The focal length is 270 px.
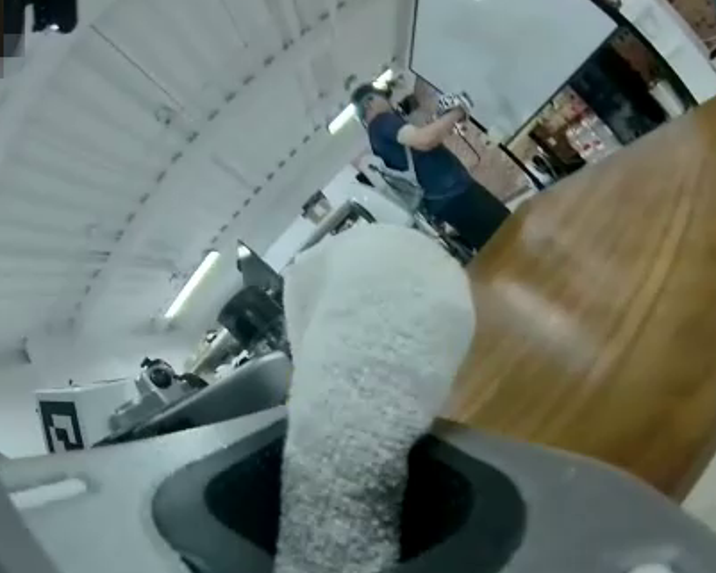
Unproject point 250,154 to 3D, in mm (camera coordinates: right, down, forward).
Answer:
(-1278, -1580, 2880)

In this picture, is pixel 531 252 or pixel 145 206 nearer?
pixel 531 252

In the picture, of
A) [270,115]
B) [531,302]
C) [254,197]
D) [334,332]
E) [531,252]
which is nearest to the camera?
[334,332]

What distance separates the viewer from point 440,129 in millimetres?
1075

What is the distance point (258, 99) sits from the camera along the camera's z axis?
2.08 metres

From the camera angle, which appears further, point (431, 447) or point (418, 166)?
point (418, 166)

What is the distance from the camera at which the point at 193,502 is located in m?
0.06

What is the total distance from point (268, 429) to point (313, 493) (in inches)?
0.90

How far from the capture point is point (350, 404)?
0.07 m

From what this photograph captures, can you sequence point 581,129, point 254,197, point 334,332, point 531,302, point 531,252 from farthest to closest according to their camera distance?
point 254,197 → point 581,129 → point 531,252 → point 531,302 → point 334,332

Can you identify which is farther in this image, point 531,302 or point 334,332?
point 531,302

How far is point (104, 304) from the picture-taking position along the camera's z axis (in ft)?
8.03

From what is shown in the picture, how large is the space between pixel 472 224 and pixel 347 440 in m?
1.32

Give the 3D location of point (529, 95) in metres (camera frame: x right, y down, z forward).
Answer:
(0.901, -0.976, 1.084)

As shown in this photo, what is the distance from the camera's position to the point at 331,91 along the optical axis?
3064mm

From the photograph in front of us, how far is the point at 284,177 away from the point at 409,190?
3.09 m

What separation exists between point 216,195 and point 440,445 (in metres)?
3.56

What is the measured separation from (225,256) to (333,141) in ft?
8.15

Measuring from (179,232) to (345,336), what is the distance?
3.58m

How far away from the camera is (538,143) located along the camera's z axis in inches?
101.36

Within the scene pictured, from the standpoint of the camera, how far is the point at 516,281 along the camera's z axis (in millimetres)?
365

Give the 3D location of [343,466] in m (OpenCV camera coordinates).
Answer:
(-0.004, 0.049, 0.066)

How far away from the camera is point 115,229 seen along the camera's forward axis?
77.75 inches
